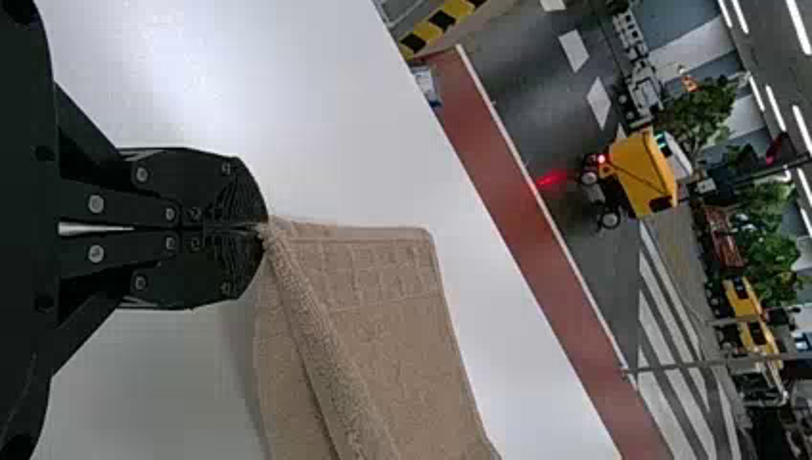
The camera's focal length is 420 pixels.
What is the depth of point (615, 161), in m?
4.01
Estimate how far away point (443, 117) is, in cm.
248.5
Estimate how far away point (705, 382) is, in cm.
542.8
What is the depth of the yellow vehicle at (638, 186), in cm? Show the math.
Actual span ≈ 74.6 cm
Edges: (618, 143), (650, 213)
Apparent span = √((650 - 618)² + (213 - 143)²) = 77 px
Depth = focal length · actual span / apparent span = 420 · 74.6 / 77 = 406.9 cm
